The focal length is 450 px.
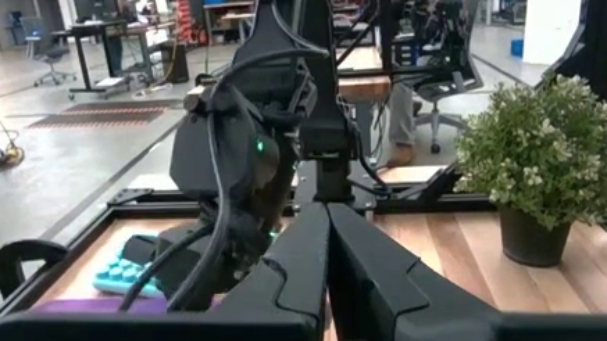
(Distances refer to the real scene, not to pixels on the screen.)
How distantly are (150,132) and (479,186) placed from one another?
408.8cm

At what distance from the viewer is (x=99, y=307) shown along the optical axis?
53.7 centimetres

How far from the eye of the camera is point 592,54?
0.588 m

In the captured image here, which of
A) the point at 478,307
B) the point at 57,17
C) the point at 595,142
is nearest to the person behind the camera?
the point at 478,307

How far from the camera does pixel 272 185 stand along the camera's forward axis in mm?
313

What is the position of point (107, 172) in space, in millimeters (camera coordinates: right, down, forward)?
(-1491, 14, 3378)

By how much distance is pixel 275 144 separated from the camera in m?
0.314

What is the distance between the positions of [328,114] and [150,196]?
36.8 centimetres

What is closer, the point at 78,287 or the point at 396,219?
the point at 78,287

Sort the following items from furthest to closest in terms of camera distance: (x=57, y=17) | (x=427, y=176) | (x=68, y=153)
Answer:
(x=57, y=17) → (x=68, y=153) → (x=427, y=176)

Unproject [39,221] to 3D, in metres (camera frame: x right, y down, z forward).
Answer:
(-1.630, 0.312, 2.735)

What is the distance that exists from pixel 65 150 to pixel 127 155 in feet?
2.413

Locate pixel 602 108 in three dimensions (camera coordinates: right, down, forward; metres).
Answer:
(0.313, -0.065, 0.473)

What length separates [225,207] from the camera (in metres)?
0.281

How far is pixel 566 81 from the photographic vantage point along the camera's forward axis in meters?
0.485

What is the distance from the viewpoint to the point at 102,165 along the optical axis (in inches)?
138.35

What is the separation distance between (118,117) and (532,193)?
197.13 inches

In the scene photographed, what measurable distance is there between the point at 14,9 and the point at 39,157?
99.37 inches

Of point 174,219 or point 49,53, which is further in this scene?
point 49,53

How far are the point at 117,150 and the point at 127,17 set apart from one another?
217.3 centimetres

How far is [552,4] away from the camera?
4769 mm

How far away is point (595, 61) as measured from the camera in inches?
23.22

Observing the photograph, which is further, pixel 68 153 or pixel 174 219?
pixel 68 153
